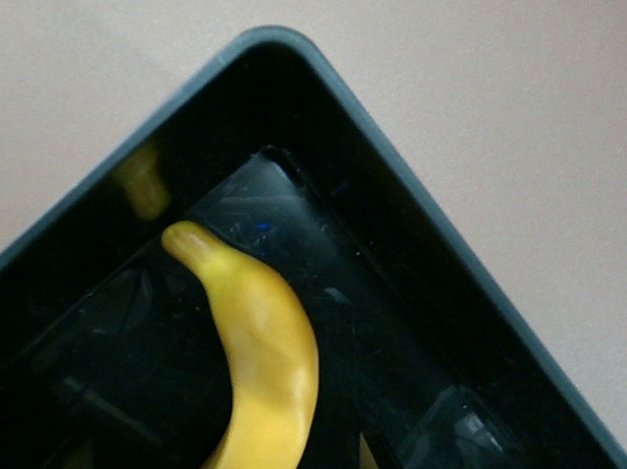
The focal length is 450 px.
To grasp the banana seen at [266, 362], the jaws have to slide right.
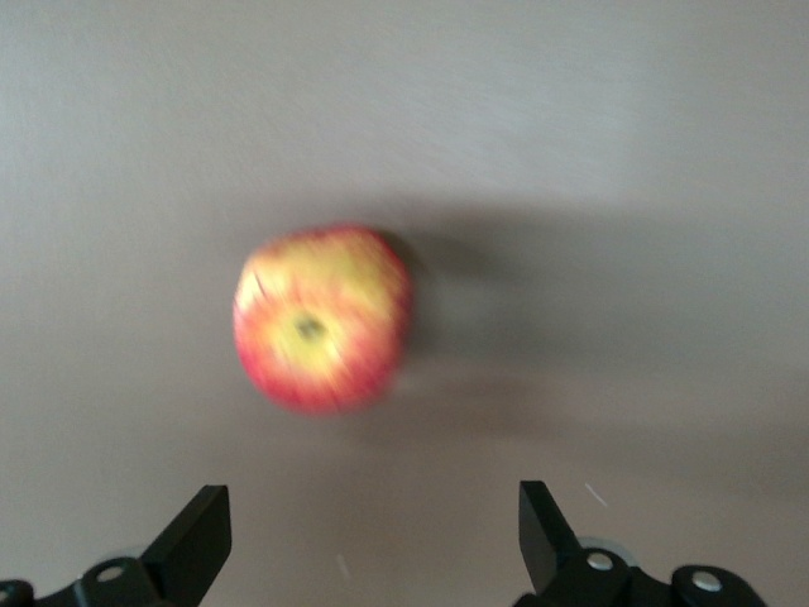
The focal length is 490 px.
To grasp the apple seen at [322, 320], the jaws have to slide left.
